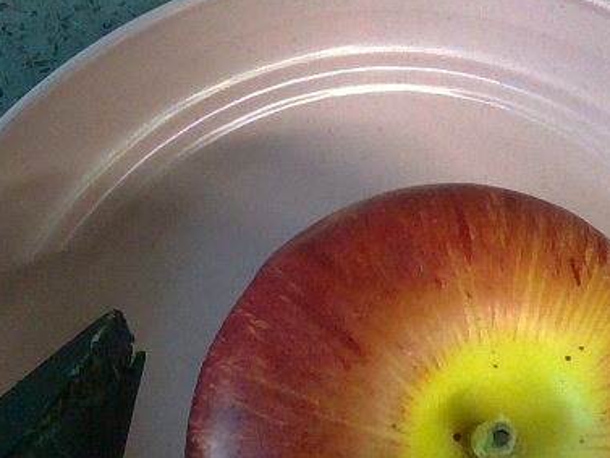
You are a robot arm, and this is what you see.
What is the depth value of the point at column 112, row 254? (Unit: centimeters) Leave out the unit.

13.7

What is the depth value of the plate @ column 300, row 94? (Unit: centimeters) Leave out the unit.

14.6

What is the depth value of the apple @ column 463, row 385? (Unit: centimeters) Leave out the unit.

7.4

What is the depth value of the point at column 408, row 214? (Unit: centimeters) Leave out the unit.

8.2

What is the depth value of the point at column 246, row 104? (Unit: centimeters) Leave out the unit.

14.3

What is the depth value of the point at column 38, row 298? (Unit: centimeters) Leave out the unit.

13.0

